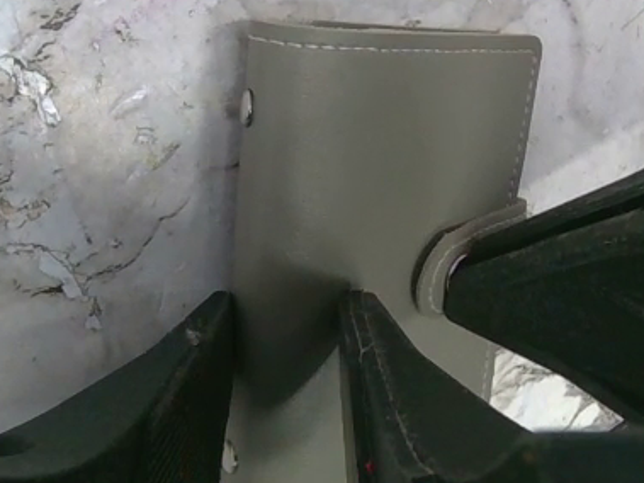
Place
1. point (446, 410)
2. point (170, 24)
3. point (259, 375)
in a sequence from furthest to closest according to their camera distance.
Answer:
1. point (259, 375)
2. point (170, 24)
3. point (446, 410)

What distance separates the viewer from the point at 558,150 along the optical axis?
0.208 meters

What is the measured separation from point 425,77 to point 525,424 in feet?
0.488

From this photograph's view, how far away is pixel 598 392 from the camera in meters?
0.148

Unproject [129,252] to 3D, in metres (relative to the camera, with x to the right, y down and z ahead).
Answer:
(-0.035, 0.002, 0.136)

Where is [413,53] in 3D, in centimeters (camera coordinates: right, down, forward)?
(1.7, -3.4, 13.3)

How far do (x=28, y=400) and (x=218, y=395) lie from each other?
0.036 metres

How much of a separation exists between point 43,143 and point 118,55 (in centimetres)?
1.9

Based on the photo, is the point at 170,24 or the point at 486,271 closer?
the point at 170,24

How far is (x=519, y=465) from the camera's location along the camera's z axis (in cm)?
3.6

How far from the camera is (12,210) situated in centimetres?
12.0

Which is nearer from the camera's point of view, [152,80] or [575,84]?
[152,80]

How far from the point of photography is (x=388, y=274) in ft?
0.502

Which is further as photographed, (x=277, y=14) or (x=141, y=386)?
(x=277, y=14)

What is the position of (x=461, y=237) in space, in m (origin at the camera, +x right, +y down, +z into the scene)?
(0.030, -0.001, 0.160)

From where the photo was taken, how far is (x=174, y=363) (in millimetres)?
102

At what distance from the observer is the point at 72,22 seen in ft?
0.383

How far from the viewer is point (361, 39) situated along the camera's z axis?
126mm

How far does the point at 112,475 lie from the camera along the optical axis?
0.065 metres

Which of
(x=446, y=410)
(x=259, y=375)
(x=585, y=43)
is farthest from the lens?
(x=585, y=43)

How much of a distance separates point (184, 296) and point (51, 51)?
5.3 centimetres

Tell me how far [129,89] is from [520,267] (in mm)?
81
